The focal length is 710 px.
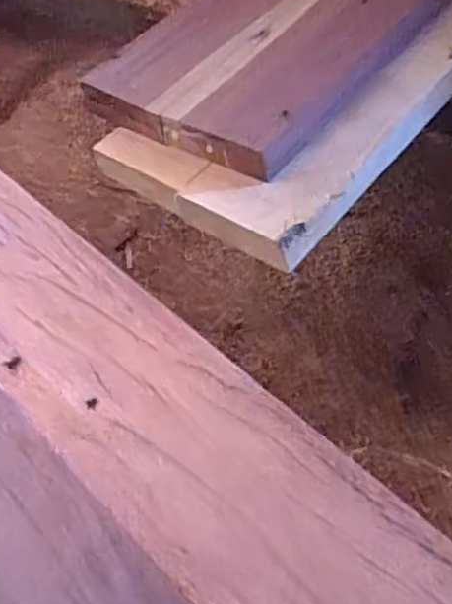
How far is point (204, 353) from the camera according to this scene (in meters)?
0.446

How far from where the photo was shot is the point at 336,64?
0.610 metres

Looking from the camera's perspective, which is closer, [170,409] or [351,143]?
[170,409]

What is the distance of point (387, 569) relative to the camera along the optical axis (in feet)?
1.189

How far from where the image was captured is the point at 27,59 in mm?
1266

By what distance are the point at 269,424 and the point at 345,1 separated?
441 mm

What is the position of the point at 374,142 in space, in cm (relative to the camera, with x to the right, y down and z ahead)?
(12.4, -13.3, 57.6)

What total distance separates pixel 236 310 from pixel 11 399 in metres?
0.535

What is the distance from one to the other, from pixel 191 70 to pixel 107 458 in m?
0.368

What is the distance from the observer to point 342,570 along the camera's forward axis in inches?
14.31

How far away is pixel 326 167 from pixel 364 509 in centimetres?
27.8

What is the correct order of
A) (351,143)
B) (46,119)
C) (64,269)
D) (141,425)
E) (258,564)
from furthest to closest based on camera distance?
(46,119) → (351,143) → (64,269) → (141,425) → (258,564)

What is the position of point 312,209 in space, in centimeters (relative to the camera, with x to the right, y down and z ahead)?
(6.6, -7.0, 53.0)

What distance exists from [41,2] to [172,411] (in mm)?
888

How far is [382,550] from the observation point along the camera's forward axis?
1.207 ft

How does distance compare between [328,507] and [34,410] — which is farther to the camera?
[34,410]

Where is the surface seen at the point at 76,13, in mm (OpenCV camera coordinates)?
(-238, -456, 1076)

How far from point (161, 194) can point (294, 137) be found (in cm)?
12.2

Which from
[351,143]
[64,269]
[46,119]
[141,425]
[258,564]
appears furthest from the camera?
[46,119]

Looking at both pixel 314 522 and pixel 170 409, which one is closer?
pixel 314 522

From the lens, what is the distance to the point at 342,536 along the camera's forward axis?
0.373 m

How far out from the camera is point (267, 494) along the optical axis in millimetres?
390

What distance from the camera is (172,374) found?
44.2cm
